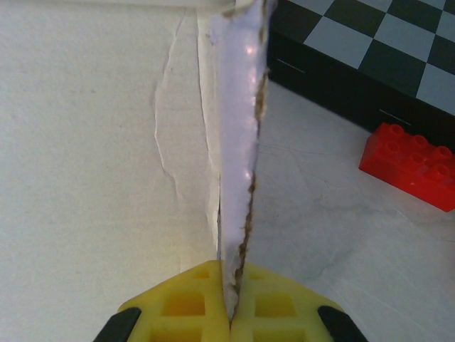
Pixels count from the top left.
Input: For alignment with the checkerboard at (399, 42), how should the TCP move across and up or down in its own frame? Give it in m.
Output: right: 0.12 metres; up: 0.07 metres
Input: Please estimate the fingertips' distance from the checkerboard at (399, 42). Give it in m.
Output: 0.21 metres
